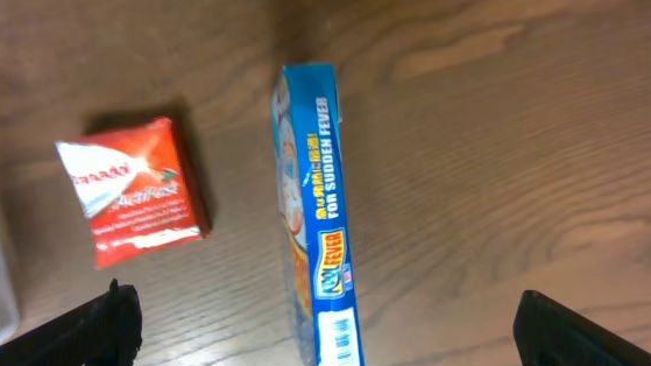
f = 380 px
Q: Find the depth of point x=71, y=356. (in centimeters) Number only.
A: 7.1
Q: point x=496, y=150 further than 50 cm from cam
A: No
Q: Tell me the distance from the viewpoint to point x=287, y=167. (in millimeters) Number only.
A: 221
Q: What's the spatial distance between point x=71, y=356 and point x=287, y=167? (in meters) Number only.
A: 0.157
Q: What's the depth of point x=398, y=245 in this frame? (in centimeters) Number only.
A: 29.9
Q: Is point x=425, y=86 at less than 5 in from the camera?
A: No
